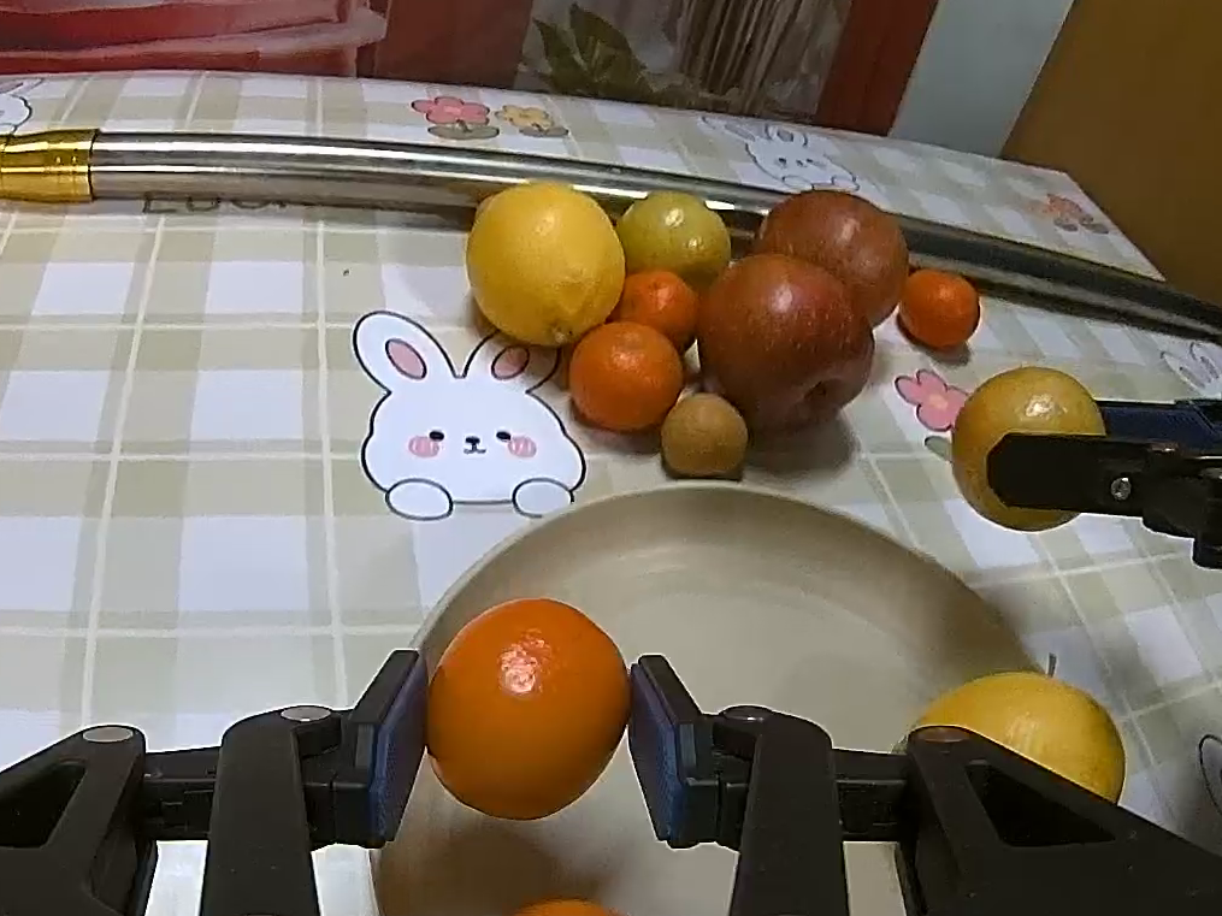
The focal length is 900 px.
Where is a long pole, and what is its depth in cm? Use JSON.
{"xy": [348, 176], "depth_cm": 36.1}
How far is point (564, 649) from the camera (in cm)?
13.8
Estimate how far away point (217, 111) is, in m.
0.423
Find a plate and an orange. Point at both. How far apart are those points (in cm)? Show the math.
Plate: at (732, 544), depth ≈ 26.3 cm
Orange: at (527, 707), depth ≈ 13.2 cm
Difference across the image ≈ 6.3 cm
Depth difference = 26.3 − 13.2 = 13.1 cm
Straight-line distance = √(difference across the image² + depth difference²) = √(6.3² + 13.1²) = 14.5 cm
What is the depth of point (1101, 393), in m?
0.407
